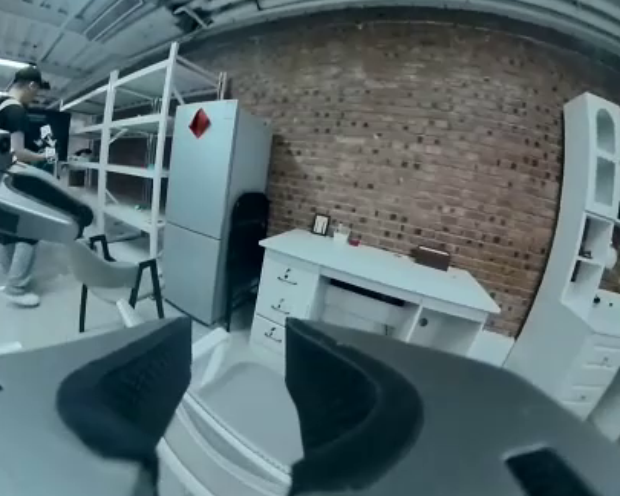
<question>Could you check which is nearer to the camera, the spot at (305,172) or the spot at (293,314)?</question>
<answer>spot at (293,314)</answer>
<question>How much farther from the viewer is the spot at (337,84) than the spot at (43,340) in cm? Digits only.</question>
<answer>71</answer>
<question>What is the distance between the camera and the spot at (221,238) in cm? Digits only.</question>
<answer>129</answer>
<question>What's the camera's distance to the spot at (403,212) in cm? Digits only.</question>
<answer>153</answer>
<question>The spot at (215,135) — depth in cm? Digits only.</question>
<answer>113</answer>
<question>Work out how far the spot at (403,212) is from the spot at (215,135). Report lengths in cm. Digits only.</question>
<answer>128</answer>
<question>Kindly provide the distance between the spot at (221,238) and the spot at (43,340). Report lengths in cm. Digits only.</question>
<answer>126</answer>
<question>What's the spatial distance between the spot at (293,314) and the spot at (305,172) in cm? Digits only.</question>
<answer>99</answer>
